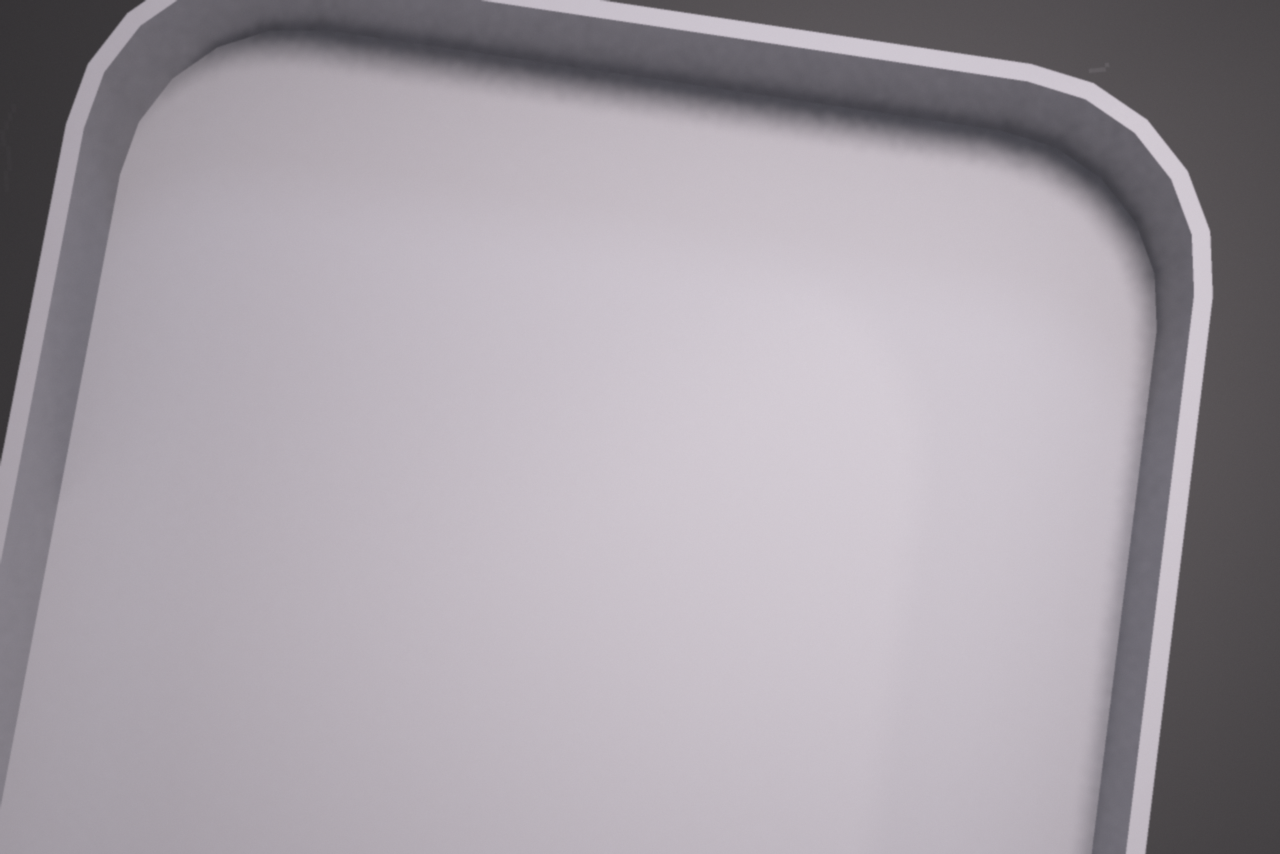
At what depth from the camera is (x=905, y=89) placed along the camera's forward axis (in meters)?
0.45

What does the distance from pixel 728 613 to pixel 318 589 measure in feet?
0.24

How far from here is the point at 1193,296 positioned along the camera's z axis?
1.417 ft

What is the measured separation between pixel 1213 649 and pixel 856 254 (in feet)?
0.31

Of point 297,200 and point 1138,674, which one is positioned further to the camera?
point 297,200

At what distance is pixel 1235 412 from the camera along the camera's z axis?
0.46 meters

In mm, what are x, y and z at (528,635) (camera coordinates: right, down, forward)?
(-20, 37, 453)

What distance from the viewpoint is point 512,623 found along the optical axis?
0.45m

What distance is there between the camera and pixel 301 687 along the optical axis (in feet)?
1.48

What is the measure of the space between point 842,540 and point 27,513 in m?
0.14

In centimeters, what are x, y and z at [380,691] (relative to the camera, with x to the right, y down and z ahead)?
(-4.5, 4.6, 45.2)

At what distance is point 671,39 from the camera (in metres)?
0.44

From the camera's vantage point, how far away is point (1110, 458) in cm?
45.9

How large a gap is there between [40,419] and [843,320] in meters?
0.14

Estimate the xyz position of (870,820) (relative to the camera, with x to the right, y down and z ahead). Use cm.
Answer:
(4.0, 6.8, 44.9)

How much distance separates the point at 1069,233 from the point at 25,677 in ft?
0.66

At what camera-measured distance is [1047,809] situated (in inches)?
17.68

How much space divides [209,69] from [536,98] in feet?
0.20

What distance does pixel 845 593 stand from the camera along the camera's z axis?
0.46m
